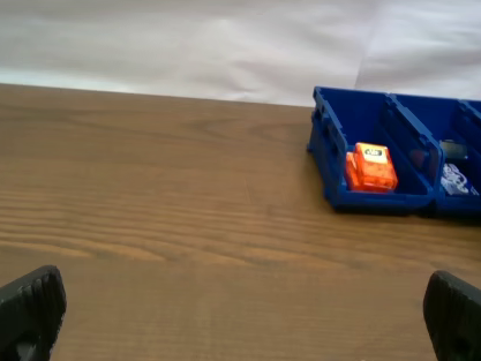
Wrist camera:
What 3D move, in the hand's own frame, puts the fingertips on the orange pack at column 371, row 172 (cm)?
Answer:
right 12.3, down 11.6, forward 27.7
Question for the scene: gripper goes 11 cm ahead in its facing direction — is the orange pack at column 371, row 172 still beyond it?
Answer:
yep
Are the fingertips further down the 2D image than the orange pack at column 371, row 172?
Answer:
yep
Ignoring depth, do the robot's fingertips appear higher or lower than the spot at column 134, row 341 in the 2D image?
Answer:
higher
